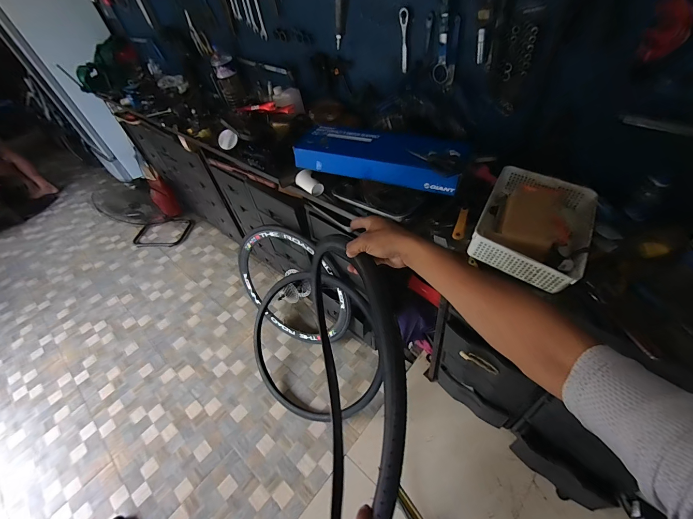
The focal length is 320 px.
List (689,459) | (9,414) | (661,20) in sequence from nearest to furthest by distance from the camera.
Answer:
1. (689,459)
2. (661,20)
3. (9,414)

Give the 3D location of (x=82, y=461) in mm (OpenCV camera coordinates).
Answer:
(-1181, 909, 1427)

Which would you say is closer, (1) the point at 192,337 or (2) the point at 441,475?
(2) the point at 441,475

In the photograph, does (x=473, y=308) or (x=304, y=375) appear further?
(x=304, y=375)

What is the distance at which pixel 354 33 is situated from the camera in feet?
3.393

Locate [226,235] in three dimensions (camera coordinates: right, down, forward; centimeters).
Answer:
(-87.7, -17.1, 233.0)

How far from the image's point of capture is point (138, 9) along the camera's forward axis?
1.885 metres

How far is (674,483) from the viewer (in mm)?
213

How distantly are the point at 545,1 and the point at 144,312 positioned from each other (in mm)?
2260

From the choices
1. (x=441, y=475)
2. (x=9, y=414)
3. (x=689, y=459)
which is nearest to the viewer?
(x=689, y=459)

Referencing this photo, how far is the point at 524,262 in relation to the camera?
2.382 feet

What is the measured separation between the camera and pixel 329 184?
1122mm

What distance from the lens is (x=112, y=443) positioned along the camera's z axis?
147.4 cm

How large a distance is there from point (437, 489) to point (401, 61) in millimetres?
1514

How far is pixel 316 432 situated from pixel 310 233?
0.872 metres

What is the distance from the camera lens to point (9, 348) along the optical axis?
73.39 inches

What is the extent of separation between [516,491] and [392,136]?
4.380ft

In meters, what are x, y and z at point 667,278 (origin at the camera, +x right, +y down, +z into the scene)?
(0.713, 0.042, 0.705)

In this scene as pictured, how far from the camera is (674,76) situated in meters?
0.644

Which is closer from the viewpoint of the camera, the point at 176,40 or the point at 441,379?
the point at 441,379

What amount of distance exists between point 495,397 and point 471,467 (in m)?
0.315

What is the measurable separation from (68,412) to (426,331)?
1.812 meters

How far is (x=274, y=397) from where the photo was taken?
1516 mm
